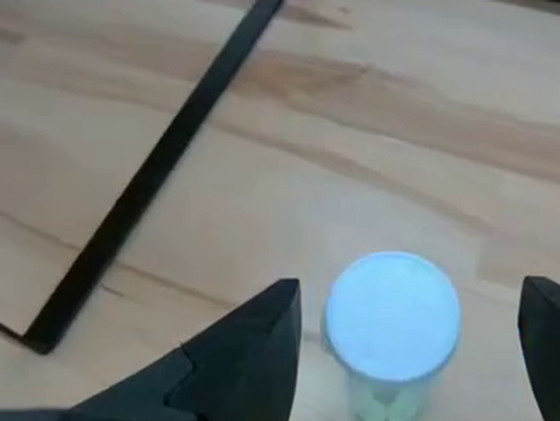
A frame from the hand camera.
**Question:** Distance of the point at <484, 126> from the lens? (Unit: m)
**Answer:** 0.199 meters

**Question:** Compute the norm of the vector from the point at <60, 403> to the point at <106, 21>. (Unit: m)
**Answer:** 0.167 meters

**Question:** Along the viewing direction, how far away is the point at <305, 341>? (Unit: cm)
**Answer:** 16.7 centimeters

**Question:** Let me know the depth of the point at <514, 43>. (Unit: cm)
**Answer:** 21.9 centimeters

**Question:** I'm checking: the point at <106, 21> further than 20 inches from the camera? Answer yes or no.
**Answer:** no

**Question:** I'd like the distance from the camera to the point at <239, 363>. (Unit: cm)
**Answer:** 7.1 centimeters

